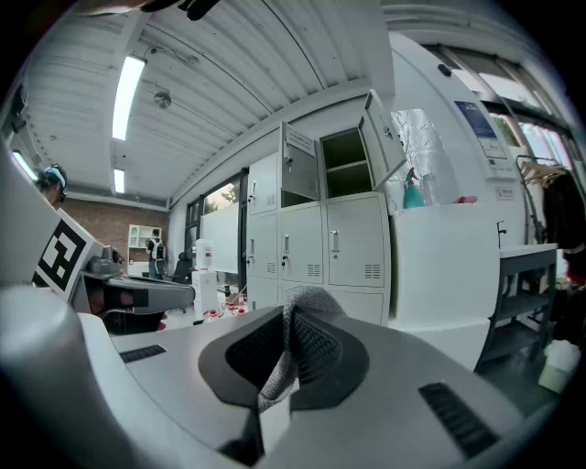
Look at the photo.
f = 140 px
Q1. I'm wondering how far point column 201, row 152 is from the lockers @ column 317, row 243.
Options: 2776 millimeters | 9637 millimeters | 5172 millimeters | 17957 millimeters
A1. 2776 millimeters

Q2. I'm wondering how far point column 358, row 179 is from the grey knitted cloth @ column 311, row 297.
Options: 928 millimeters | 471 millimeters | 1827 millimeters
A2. 928 millimeters

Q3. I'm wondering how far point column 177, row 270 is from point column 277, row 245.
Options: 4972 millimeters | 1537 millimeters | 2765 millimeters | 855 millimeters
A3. 2765 millimeters

